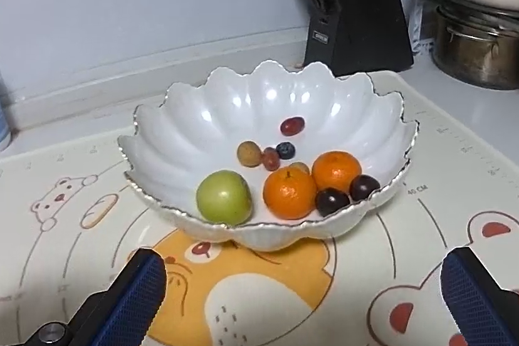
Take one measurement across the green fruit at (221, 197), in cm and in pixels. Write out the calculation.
Physical span ≈ 4.7 cm
Edge pixels: (195, 197), (251, 197)
Apparent span = 251 − 195 = 56 px
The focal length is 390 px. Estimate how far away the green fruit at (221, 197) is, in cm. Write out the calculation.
Distance from the camera = focal length × physical span ÷ apparent span = 390 × 4.7 ÷ 56 = 32.7 cm
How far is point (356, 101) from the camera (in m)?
0.444
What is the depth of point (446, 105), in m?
0.539
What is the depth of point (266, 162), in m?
0.394
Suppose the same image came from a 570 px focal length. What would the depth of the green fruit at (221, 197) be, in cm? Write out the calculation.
Distance from the camera = focal length × physical span ÷ apparent span = 570 × 4.7 ÷ 56 = 47.8 cm
